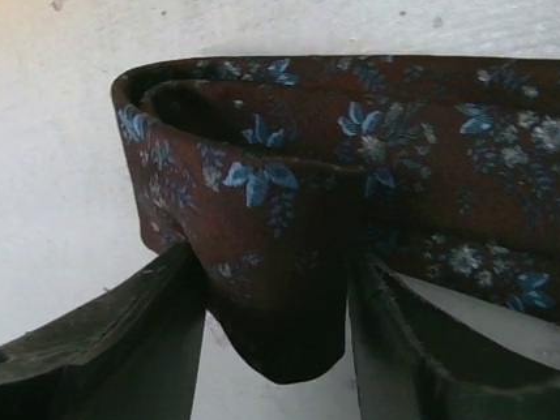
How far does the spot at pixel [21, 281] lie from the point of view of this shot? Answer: around 0.259 meters
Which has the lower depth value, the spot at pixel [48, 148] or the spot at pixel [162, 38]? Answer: the spot at pixel [162, 38]
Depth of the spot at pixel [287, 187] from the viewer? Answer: around 0.110 meters
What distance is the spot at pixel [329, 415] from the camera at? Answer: around 0.178 meters
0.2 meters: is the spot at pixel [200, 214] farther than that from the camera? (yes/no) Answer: no
